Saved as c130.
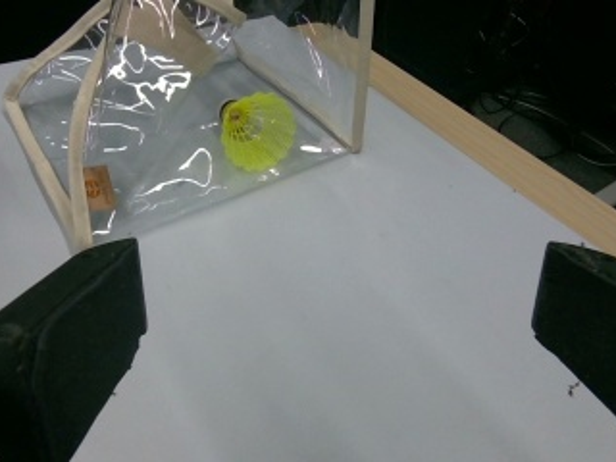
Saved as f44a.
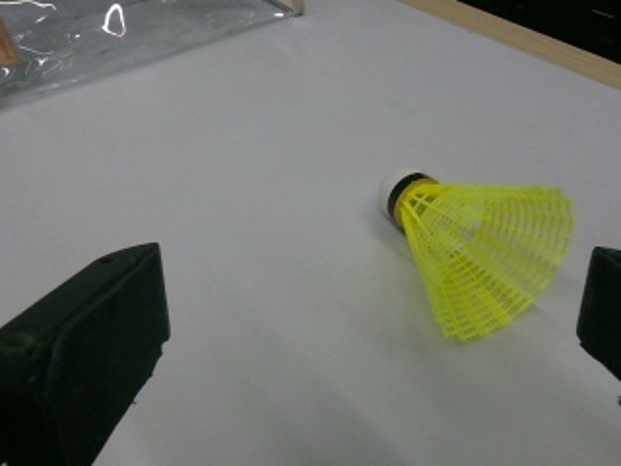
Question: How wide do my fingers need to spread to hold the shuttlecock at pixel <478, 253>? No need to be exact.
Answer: 6 centimeters.

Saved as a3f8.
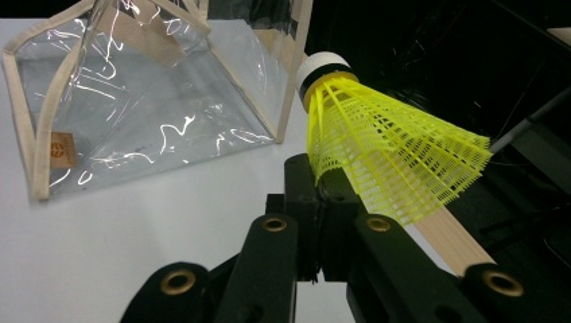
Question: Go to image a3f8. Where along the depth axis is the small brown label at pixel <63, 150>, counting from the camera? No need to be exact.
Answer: 25 centimeters.

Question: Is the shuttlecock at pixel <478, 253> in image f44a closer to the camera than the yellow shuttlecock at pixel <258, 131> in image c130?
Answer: Yes.

